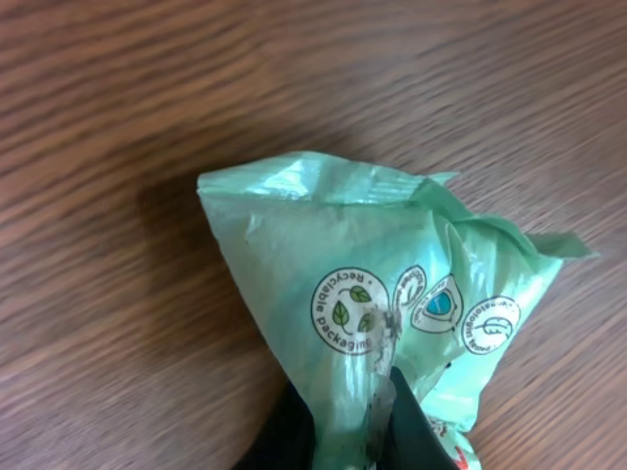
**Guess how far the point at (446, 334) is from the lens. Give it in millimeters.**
91 millimeters.

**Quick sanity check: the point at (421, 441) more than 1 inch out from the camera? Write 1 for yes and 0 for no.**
1

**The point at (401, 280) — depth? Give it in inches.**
3.2 inches.

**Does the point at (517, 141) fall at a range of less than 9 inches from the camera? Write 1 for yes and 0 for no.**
1

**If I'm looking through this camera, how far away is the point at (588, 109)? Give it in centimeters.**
12.7 centimeters.

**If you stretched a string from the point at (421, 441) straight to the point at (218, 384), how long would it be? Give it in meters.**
0.058 meters.

